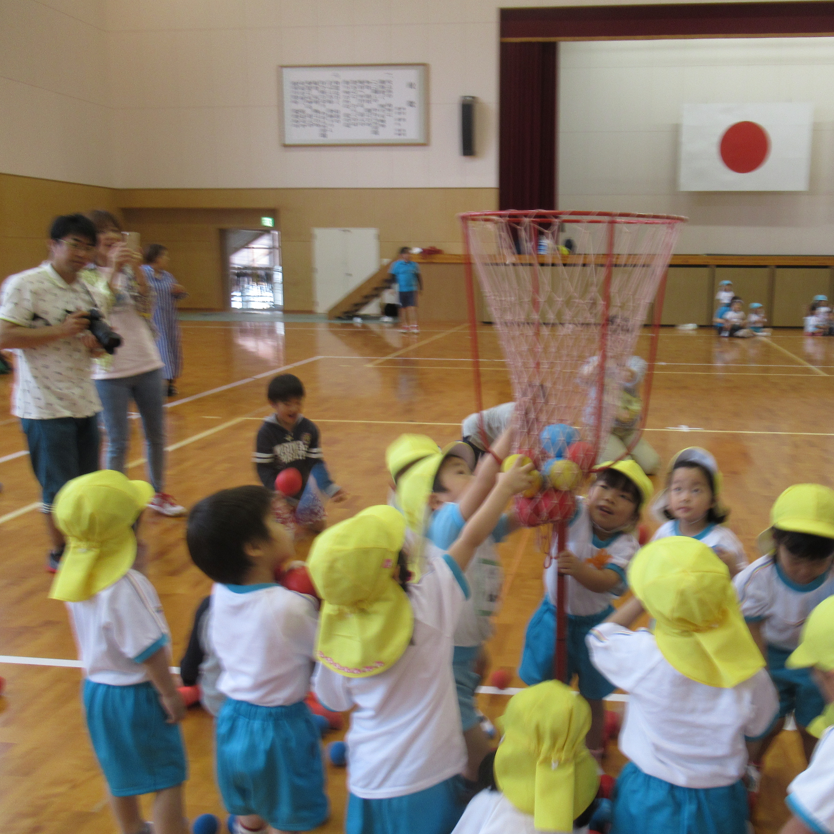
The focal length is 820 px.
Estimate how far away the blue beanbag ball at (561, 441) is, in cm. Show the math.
Opposite edges: (539, 438), (580, 438)
Actual size ≈ 11.2 cm
Size in pixels = 580 − 539 = 41 px
Depth = focal length × actual size / size in pixels = 820 × 11.2 / 41 = 224.0 cm
